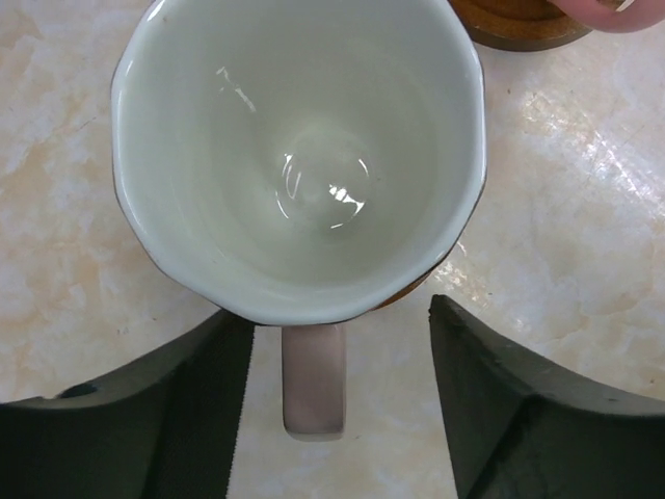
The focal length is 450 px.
In the pointing direction, the distance still to close between the jaws and the handle located at (638, 21) is 58 millimetres.
Measured sideways from the fingers, the position of the handle located at (638, 21) is 90 millimetres to the right.
